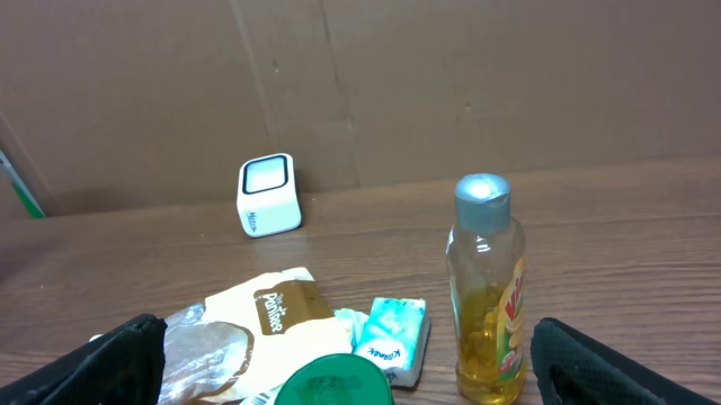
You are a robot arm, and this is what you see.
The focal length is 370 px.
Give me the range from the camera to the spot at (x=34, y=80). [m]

approximately 0.716 metres

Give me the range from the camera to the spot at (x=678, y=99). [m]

approximately 0.494 metres

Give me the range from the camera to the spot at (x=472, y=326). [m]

approximately 0.225 metres

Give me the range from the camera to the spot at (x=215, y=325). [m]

approximately 0.324 metres

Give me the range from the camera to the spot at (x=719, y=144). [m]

approximately 0.509 metres

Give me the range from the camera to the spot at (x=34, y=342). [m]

approximately 0.428 metres

